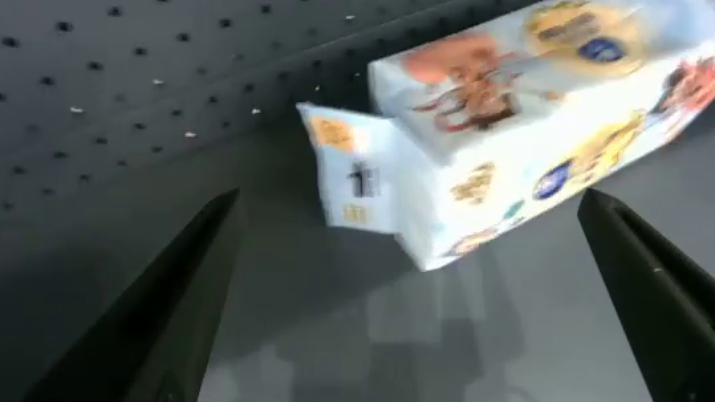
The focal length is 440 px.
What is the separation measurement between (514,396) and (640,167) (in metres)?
0.18

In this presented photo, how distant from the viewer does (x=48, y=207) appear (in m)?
0.32

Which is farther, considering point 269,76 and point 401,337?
point 269,76

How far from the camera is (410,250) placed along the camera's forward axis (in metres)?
0.26

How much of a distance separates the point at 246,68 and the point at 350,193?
0.12m

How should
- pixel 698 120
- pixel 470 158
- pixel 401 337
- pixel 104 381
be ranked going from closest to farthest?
pixel 104 381 → pixel 470 158 → pixel 401 337 → pixel 698 120

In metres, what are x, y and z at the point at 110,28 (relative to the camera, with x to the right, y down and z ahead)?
(-0.138, -0.096, 0.256)

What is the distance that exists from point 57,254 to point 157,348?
0.29 m

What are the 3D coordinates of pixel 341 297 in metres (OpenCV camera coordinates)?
(-0.010, 0.059, 0.262)

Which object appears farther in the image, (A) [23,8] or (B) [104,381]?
(A) [23,8]

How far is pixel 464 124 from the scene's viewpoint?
7.56 inches

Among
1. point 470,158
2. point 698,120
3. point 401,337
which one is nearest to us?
point 470,158

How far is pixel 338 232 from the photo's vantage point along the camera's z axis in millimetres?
288

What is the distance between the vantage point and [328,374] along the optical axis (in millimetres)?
237

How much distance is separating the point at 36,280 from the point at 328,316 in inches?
7.87

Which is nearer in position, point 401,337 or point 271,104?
point 401,337

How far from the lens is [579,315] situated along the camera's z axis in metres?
0.24

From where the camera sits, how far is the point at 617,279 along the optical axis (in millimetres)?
105

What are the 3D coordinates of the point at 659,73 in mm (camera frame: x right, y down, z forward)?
(146, -62, 206)

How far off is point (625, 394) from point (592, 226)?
145 mm

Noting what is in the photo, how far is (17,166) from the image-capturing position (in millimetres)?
291

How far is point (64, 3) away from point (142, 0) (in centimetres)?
3.7

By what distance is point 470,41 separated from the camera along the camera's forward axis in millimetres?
230
